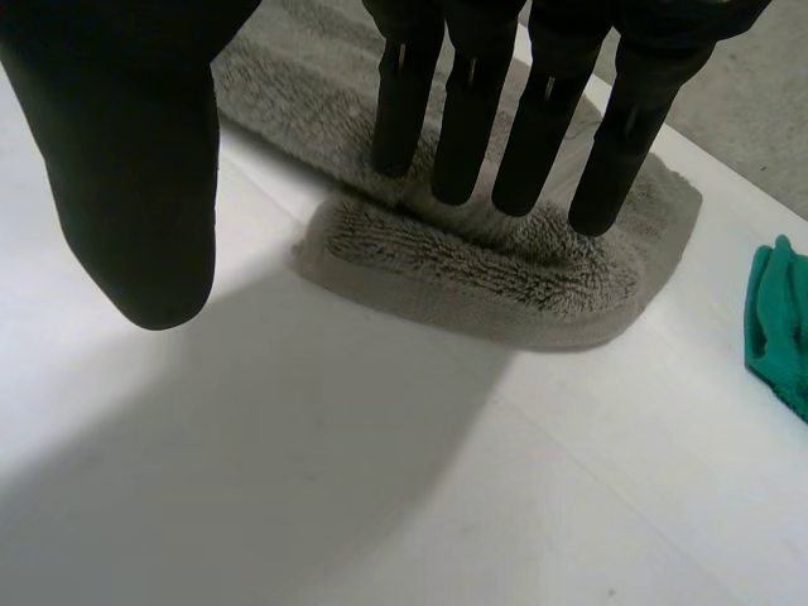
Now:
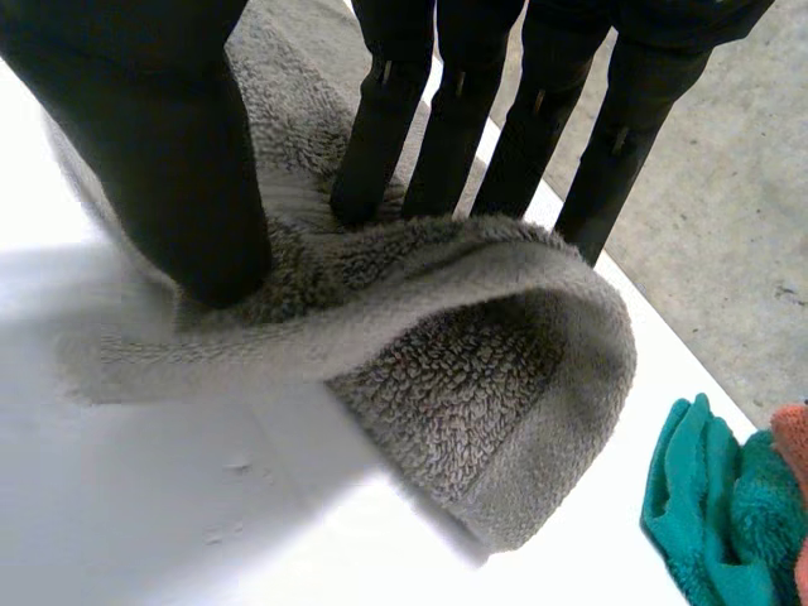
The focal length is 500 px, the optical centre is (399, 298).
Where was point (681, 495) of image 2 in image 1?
[776, 336]
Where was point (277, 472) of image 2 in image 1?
[499, 400]
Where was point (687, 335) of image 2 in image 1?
[756, 175]
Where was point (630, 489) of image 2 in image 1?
[731, 341]
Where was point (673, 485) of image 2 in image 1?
[768, 330]
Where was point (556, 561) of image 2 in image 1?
[688, 409]
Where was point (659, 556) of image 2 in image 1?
[766, 386]
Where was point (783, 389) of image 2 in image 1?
out of view
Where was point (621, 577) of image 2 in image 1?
[739, 409]
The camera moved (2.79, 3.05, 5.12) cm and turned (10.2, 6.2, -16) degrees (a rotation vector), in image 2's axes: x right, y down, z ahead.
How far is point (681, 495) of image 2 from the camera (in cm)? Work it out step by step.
In image 1: (776, 336)
Lens distortion: small
With the camera's turn undone = (776, 336) rotated by (-10.2, -6.2, 16) degrees = (677, 515)
Parallax in y = 515 - 495 = 20 px
Pixels from centre = 515 - 298 = 217 px
Depth = (focal length · move down - pixels from centre · move ahead) / parallax = (500 · 3.05 - 217 · 5.12) / 20 = (1525 - 1111.04) / 20 = 413.96 / 20 = 20.7 cm
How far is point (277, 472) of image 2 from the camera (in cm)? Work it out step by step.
In image 1: (499, 400)
Lens distortion: small
With the camera's turn undone = (499, 400) rotated by (-10.2, -6.2, 16) degrees = (402, 512)
Parallax in x = 402 - 277 = 125 px
Pixels from centre = 402 - 399 = 3 px
Depth = (focal length · move right - pixels from centre · move ahead) / parallax = (500 · 2.79 - 3 · 5.12) / 125 = (1395 - 15.36) / 125 = 1379.64 / 125 = 11.0 cm
